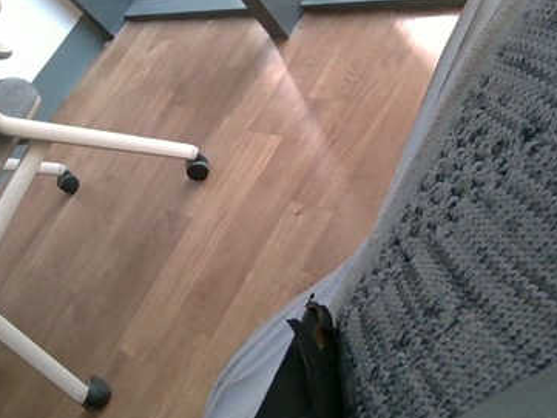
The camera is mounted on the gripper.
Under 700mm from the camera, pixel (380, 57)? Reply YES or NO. NO
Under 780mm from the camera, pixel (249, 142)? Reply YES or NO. NO
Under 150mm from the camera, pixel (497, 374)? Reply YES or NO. YES
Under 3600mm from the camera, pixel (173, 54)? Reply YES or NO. YES
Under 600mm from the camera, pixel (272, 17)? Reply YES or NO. NO
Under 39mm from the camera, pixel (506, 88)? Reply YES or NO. NO
